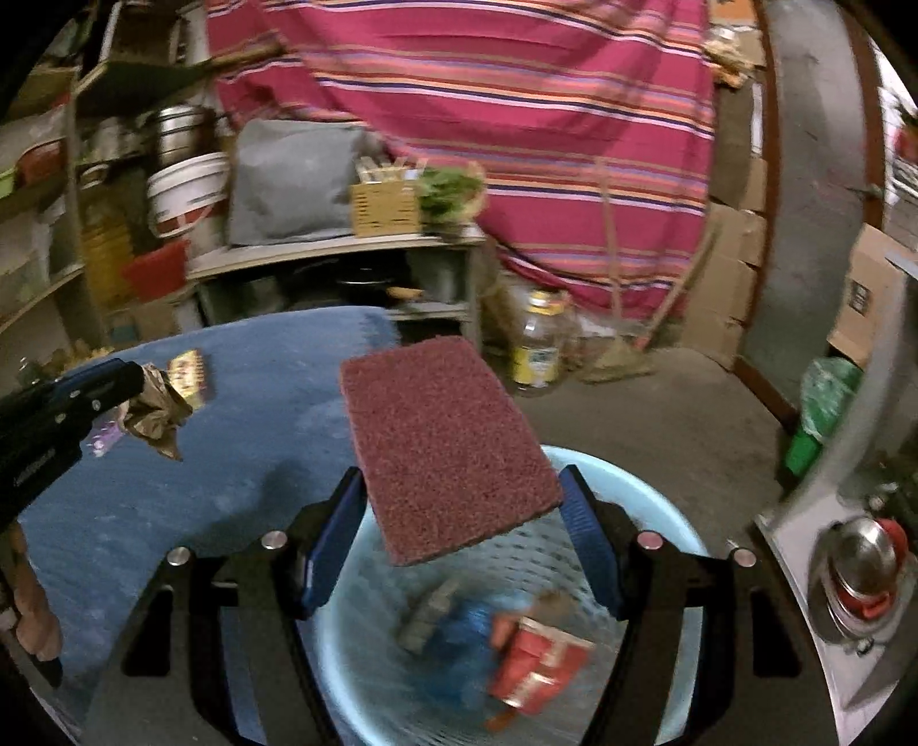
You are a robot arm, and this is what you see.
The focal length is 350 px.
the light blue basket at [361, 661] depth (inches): 6
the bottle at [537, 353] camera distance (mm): 1075
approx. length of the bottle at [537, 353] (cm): 34
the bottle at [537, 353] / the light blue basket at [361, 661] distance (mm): 998
